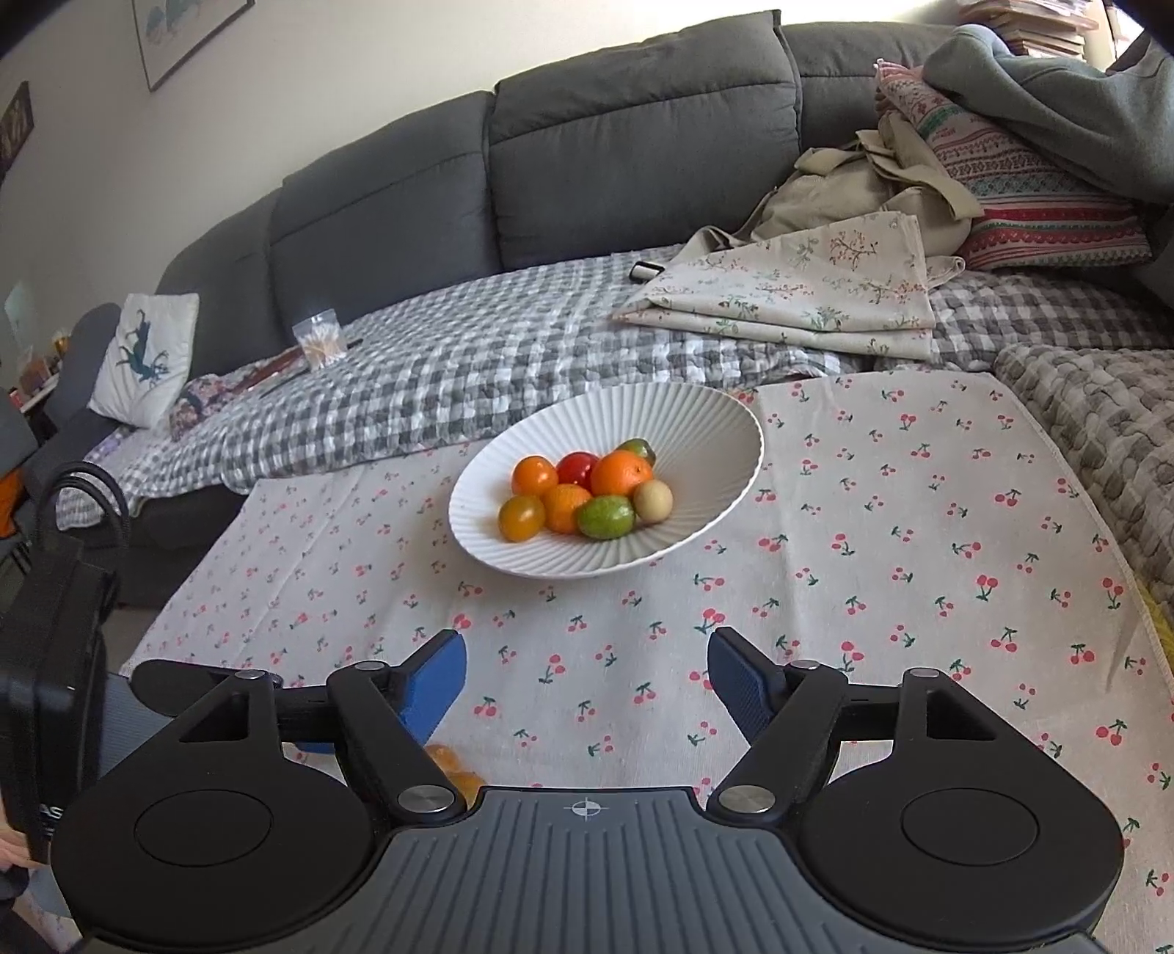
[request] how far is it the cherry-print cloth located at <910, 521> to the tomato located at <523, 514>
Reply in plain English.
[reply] Straight-line distance, the cherry-print cloth located at <910, 521> to the tomato located at <523, 514>: 240 millimeters.
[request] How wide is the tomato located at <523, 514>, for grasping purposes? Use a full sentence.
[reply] To grasp the tomato located at <523, 514>, the gripper must open about 30 millimeters.
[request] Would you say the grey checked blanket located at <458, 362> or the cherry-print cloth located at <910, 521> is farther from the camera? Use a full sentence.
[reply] Depth comparison of the grey checked blanket located at <458, 362> and the cherry-print cloth located at <910, 521>: the farther is the grey checked blanket.
